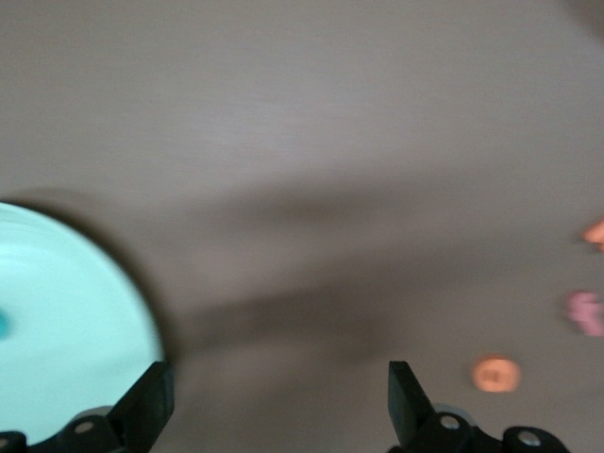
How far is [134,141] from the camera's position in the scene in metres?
0.22

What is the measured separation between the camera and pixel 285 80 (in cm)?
21.7

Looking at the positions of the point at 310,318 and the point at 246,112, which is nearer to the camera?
the point at 246,112

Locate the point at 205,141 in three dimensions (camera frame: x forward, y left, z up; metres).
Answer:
(0.221, 0.060, 0.054)

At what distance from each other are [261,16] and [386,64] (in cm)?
7.8

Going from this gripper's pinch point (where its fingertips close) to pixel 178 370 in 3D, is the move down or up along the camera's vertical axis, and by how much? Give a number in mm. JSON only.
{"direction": "down", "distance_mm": 32}

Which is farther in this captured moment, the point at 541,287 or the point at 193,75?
the point at 541,287

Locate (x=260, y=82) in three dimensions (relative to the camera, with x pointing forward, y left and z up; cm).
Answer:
(21.7, 2.6, 8.8)

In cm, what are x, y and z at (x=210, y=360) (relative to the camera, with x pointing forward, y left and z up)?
(24.6, 6.3, -8.8)

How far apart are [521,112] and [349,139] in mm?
109

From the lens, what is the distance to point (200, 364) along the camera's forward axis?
0.807 ft

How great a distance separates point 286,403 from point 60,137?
0.735 feet

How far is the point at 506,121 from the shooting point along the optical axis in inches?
8.93

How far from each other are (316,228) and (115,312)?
0.14 m

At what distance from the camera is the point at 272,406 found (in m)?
0.25

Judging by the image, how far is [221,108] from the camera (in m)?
0.22

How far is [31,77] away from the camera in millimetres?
211

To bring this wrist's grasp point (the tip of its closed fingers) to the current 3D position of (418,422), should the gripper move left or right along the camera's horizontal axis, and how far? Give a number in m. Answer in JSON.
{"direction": "right", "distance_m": 0.046}

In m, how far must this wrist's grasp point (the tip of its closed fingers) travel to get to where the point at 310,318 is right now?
0.08

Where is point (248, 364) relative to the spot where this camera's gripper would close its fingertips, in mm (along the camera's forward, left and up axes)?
(83, 28, -29)

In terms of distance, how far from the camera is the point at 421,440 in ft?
0.32

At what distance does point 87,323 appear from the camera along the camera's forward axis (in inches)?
9.10

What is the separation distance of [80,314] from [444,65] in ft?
0.90

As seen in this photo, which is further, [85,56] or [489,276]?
[489,276]

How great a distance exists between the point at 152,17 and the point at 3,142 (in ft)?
0.38
